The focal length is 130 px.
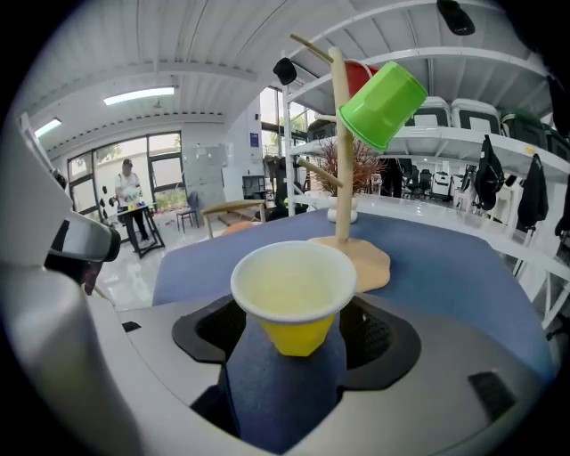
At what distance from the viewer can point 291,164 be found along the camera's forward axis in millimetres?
974

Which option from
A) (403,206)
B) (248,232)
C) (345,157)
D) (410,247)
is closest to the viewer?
(345,157)

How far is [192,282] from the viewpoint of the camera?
16.6 centimetres

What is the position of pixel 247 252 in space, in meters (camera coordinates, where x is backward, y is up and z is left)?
(-0.252, -0.051, 0.087)

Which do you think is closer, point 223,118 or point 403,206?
point 403,206

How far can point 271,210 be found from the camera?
161.1 centimetres

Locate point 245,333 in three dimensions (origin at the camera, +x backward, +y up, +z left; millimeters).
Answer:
(-103, -100, 44)

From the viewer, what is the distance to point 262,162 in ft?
13.22

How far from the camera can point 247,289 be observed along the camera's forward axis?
2.87 inches

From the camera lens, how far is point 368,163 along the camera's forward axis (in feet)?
1.01

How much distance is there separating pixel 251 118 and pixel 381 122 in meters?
4.86

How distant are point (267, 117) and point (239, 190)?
2961 mm

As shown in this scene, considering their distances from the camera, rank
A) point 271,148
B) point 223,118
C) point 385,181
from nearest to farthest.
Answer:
point 385,181, point 223,118, point 271,148

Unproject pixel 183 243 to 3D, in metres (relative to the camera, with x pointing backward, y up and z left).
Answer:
(-2.015, -0.304, 1.927)

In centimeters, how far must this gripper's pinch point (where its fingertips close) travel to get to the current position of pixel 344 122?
17.2

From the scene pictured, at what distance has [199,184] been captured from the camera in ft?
9.18

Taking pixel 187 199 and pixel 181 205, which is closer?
pixel 187 199

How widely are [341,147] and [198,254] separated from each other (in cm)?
31.7

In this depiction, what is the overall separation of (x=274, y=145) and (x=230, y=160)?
1.96 metres

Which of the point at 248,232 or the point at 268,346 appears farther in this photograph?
the point at 248,232

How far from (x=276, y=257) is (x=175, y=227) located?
12.190 ft

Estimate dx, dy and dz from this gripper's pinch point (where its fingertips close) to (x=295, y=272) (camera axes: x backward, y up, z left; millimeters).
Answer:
(16, 21, -9)

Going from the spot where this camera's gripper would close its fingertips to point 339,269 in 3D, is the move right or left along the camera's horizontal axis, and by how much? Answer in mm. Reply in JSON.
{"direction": "right", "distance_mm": 36}

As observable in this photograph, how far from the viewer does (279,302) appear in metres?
0.08

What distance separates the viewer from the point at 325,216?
468mm

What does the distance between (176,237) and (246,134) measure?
11.088ft

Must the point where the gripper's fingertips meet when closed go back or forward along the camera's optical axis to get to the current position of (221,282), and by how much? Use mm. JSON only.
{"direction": "forward", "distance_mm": 64}
